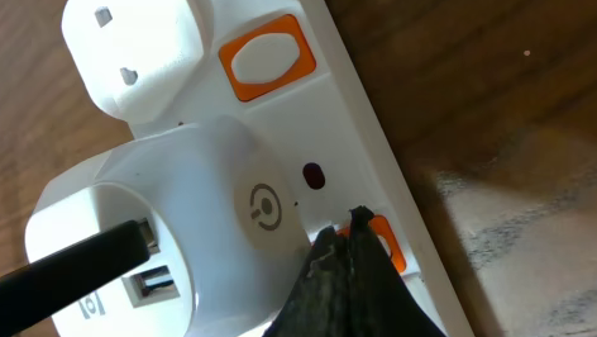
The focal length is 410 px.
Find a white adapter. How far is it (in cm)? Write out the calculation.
Position in the image: (204, 42)
Edge pixels: (26, 251), (366, 99)
Size in the image = sqrt((366 - 26)^2 + (251 - 99)^2) = 372 px
Actual size ≈ 9.0 cm
Depth = focal length * actual size / size in the image = 410 * 9.0 / 372 = 9.9 cm
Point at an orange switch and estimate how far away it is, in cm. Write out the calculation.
Position in the image: (266, 60)
Edge pixels: (228, 76), (305, 40)
Size in the image = sqrt((305 - 228)^2 + (76 - 40)^2) = 85 px
Actual size ≈ 2.1 cm
Depth = focal length * actual size / size in the image = 410 * 2.1 / 85 = 10.1 cm
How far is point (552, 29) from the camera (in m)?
0.10
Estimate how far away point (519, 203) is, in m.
0.10
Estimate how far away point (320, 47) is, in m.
0.10
